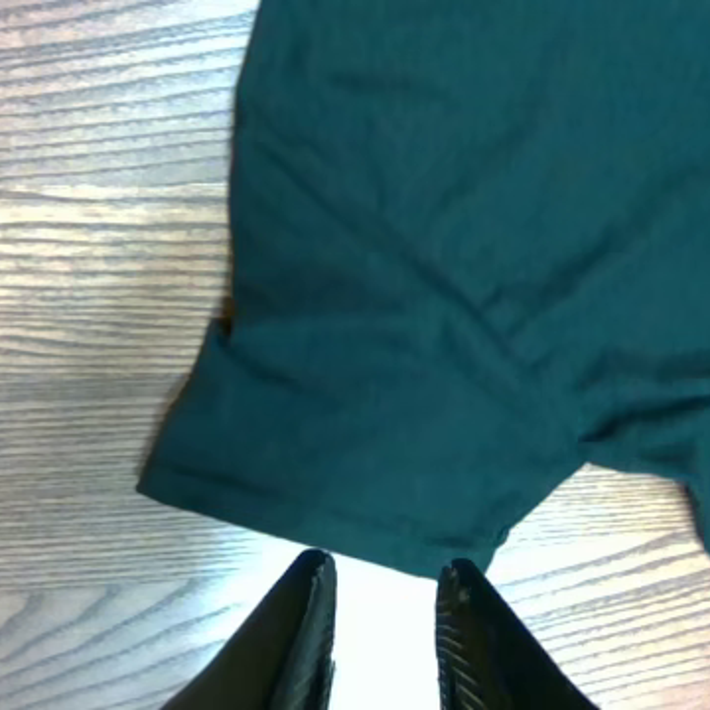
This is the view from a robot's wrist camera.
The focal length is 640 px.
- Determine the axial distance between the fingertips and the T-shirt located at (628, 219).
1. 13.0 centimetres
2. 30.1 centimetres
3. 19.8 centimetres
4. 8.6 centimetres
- 3.
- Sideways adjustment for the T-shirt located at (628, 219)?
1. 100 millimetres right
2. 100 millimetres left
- 1.
